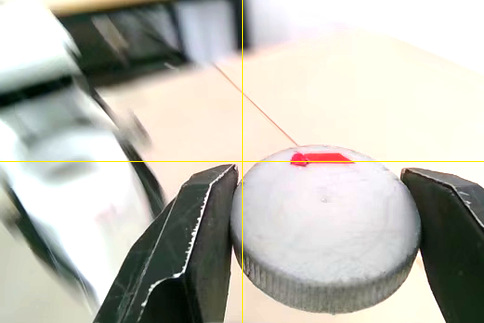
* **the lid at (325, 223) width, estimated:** 0.04 metres
